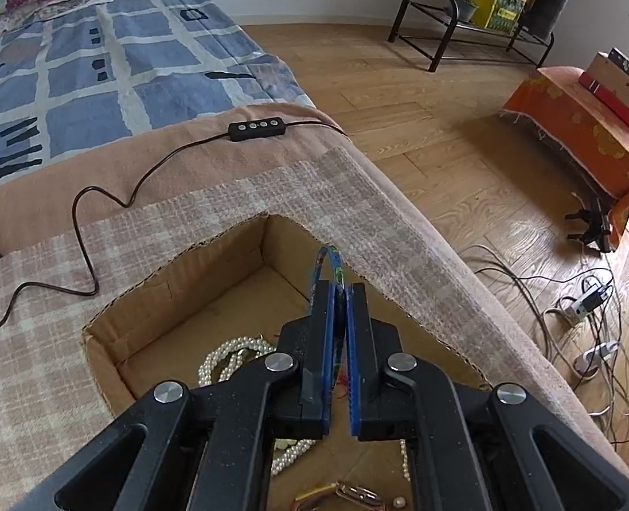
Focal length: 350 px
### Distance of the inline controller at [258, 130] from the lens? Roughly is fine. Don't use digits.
three hundred eighty-six millimetres

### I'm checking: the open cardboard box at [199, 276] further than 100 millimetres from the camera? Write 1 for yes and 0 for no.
1

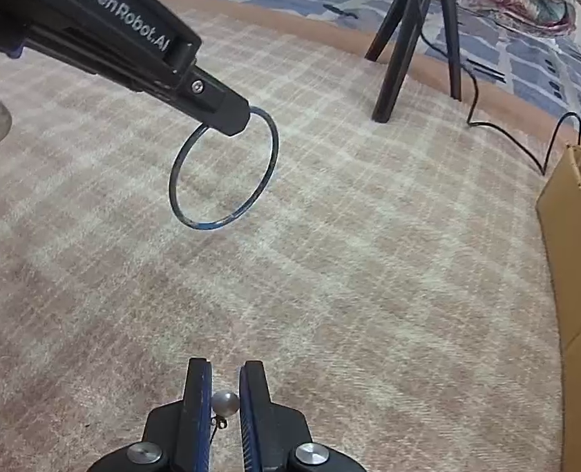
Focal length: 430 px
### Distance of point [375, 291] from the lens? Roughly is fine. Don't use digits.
two hundred twenty-eight millimetres

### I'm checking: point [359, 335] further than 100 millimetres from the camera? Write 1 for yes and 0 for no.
1

